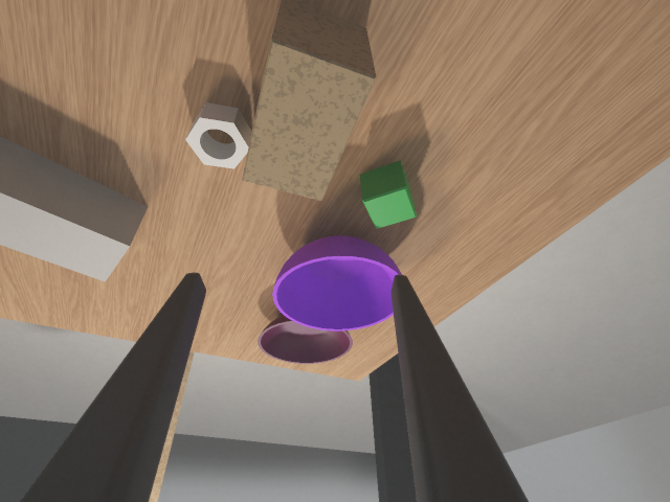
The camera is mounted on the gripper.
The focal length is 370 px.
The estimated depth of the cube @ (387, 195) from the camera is 23.4 centimetres.
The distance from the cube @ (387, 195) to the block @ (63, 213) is 20.5 centimetres.
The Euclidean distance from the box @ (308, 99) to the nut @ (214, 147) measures 9.7 centimetres.
